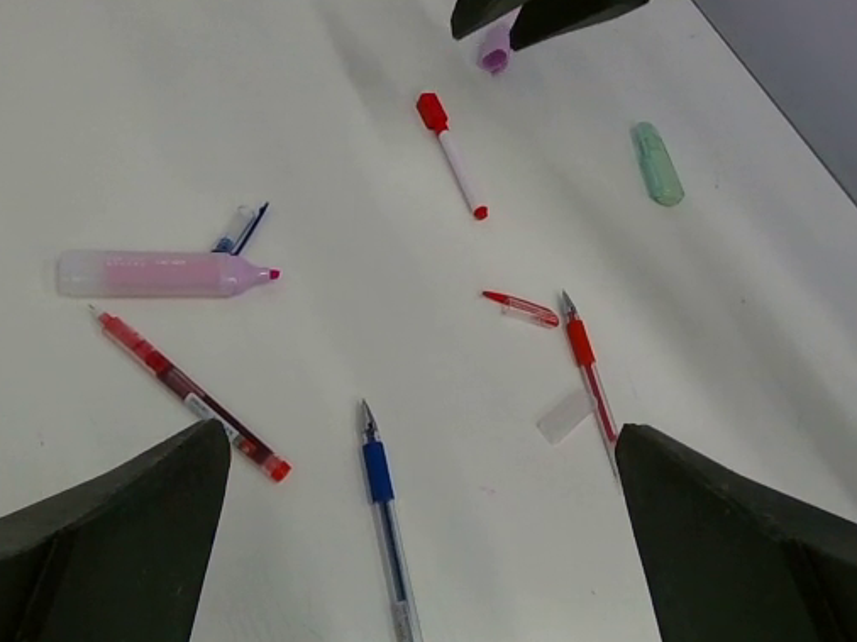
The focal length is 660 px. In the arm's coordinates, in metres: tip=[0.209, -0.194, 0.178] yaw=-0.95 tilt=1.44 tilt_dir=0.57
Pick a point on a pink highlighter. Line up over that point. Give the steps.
Pink highlighter: pixel (87, 273)
Spot straight below the gripper: (295, 600)
Offset right in the picture ≈ -0.118 m
Offset up in the picture ≈ 0.137 m
Picture right, in the arm's axes = (cos(yaw), sin(yaw)) = (cos(-0.95), sin(-0.95)) = (0.582, -0.813)
Picture up, in the arm's axes = (-sin(yaw), cos(yaw)) = (0.813, 0.582)
Move = offset right × picture right + offset up × picture up = -0.118 × (0.582, -0.813) + 0.137 × (0.813, 0.582) = (0.043, 0.176) m
Goal = tip + move = (0.209, -0.194) + (0.043, 0.176) = (0.252, -0.018) m
Distance to move = √(0.043² + 0.176²) = 0.181 m
Already lined up (within 0.02 m)? 0.181 ≥ 0.02, so no
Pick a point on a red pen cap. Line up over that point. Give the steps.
Red pen cap: pixel (432, 116)
Spot straight below the gripper: (295, 600)
Offset right in the picture ≈ 0.053 m
Offset up in the picture ≈ 0.326 m
Picture right, in the arm's axes = (cos(yaw), sin(yaw)) = (cos(-0.95), sin(-0.95)) = (0.582, -0.813)
Picture up, in the arm's axes = (-sin(yaw), cos(yaw)) = (0.813, 0.582)
Move = offset right × picture right + offset up × picture up = 0.053 × (0.582, -0.813) + 0.326 × (0.813, 0.582) = (0.296, 0.147) m
Goal = tip + move = (0.209, -0.194) + (0.296, 0.147) = (0.505, -0.047) m
Distance to move = √(0.296² + 0.147²) = 0.330 m
Already lined up (within 0.02 m)? 0.330 ≥ 0.02, so no
